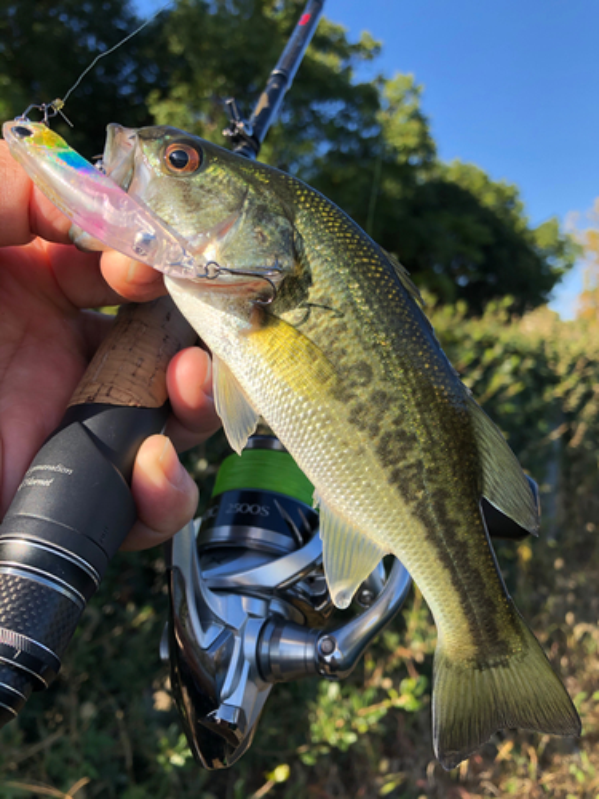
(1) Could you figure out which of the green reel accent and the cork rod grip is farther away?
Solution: The green reel accent, I'd say.
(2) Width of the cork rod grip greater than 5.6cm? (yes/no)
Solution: no
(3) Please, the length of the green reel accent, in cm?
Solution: Best guess, 3.9cm.
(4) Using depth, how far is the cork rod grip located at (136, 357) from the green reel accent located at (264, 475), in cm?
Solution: roughly 7.5cm
